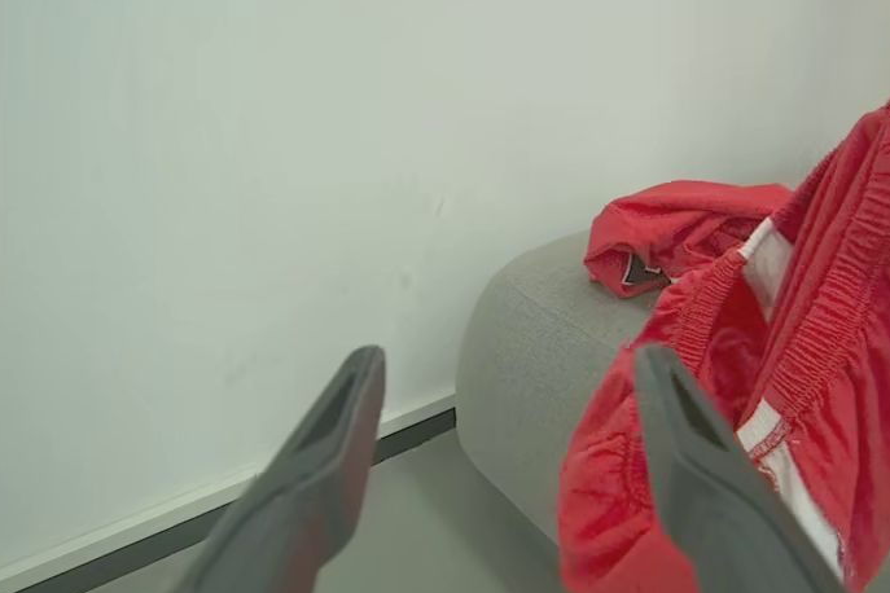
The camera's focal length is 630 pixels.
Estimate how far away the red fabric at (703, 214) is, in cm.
50.3
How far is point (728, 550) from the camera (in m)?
0.080
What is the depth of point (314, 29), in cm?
53.8
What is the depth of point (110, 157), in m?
0.481
